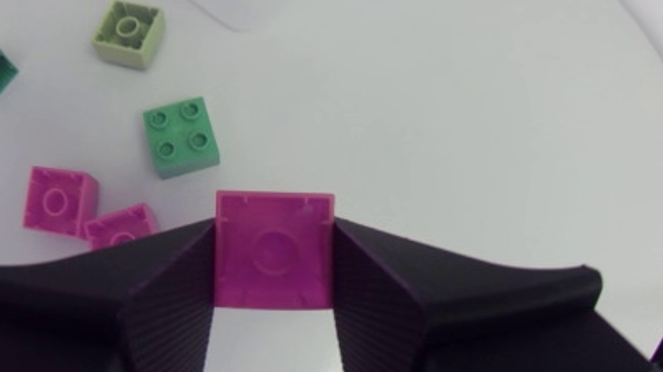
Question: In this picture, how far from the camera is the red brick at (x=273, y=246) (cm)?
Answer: Roughly 9.6 centimetres from the viewpoint.

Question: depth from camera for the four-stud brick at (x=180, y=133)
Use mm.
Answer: It's roughly 166 millimetres from the lens.

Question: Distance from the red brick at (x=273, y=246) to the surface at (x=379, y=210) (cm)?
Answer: It's about 11.6 centimetres.

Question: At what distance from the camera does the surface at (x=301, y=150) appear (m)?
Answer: It's roughly 0.200 metres from the lens.

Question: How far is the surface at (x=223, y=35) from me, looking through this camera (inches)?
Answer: Roughly 8.0 inches from the viewpoint.

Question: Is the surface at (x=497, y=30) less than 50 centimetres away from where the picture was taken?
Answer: yes

